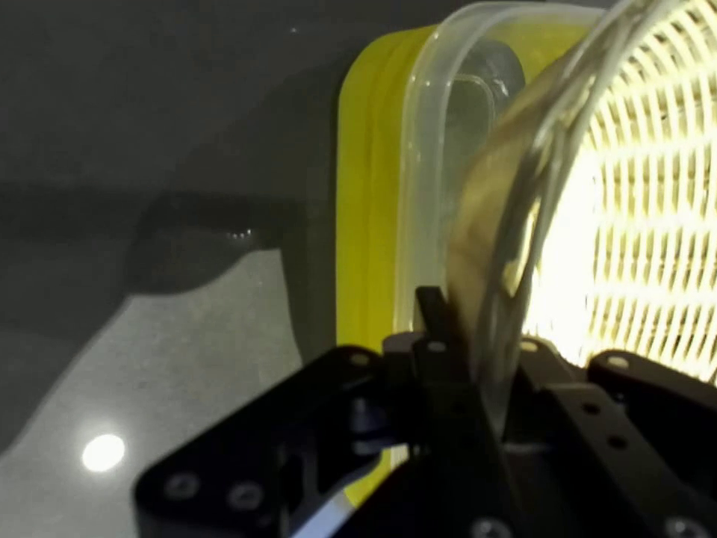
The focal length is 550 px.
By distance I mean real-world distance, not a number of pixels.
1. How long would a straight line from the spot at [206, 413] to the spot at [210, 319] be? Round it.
4 cm
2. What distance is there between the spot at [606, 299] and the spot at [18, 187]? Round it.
21 cm
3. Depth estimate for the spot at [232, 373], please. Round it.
23 cm
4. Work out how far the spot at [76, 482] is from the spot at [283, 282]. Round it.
11 cm
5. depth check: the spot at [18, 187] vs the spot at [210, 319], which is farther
The spot at [210, 319]
